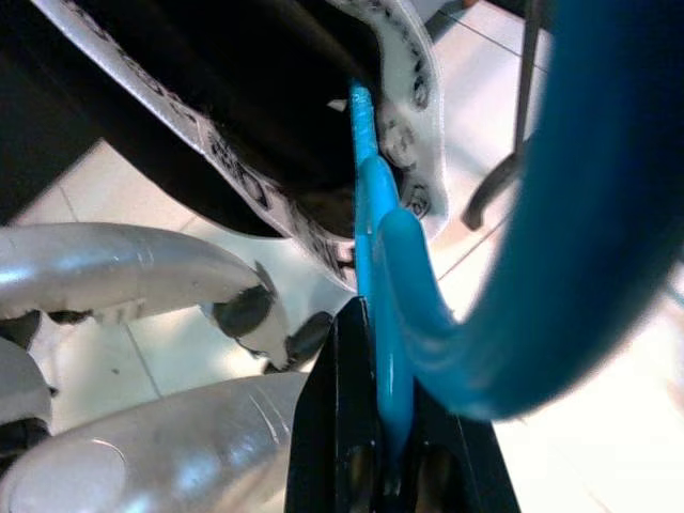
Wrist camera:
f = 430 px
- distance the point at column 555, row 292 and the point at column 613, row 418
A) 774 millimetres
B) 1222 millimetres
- A
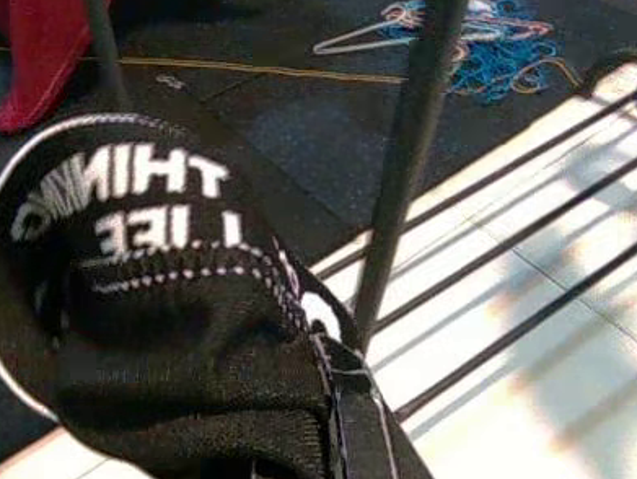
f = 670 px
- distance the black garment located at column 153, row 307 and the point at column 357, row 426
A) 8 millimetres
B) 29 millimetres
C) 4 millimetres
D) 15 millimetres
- B
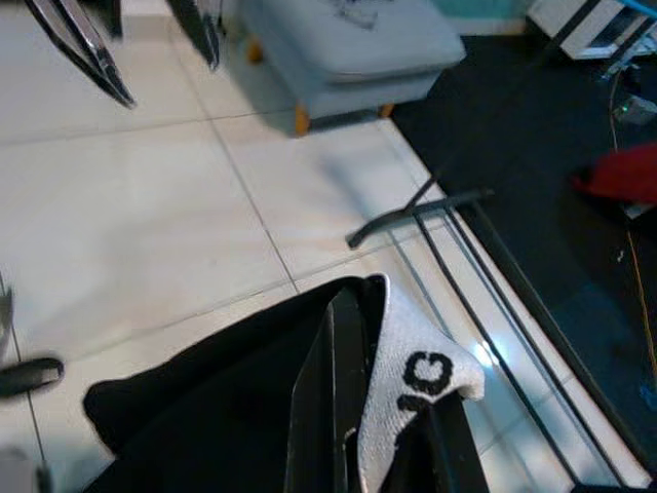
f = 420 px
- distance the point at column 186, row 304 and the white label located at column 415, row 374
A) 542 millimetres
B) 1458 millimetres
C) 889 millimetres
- C
